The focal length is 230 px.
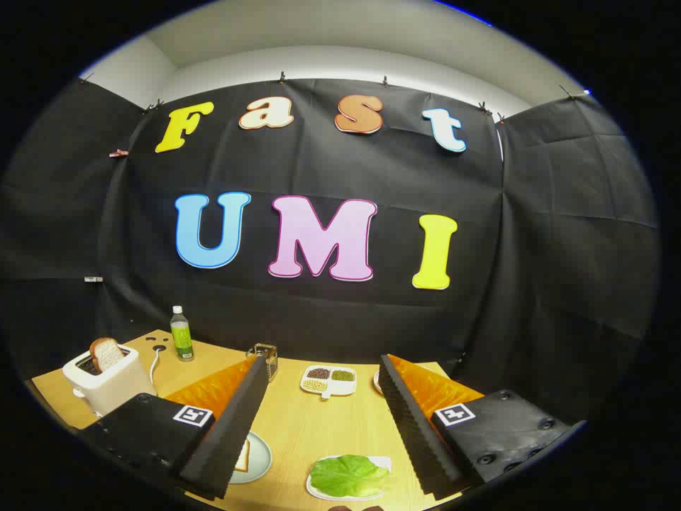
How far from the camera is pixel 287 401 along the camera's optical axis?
0.479 meters

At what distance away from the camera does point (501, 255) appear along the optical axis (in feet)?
2.695

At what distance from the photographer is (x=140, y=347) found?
0.559 m

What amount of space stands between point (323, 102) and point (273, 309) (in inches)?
38.70

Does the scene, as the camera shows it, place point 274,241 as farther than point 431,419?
Yes

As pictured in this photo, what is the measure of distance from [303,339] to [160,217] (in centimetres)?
83.1

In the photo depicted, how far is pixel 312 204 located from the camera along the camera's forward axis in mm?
787

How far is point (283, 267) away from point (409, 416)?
74.6 cm

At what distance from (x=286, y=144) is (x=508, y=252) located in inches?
40.44

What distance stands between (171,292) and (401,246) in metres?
0.946

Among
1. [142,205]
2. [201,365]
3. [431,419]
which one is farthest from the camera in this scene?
[142,205]

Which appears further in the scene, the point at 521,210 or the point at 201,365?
the point at 521,210

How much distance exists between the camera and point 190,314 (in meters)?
0.777

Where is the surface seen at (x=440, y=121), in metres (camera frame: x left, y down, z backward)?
(-0.462, -0.702, -0.813)

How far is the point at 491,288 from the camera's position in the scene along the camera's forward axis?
84.3cm

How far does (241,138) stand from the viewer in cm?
77.5

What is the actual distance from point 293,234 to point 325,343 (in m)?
0.462

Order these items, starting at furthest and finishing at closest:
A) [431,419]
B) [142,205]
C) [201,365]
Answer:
1. [142,205]
2. [201,365]
3. [431,419]

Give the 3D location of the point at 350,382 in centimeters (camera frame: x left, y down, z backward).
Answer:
(-3.2, 41.4, -56.9)

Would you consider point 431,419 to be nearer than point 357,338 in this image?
Yes

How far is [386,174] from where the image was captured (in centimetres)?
80.3

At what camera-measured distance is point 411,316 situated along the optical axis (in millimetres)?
812

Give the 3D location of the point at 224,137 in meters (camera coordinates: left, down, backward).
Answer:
(0.477, -0.580, -0.770)
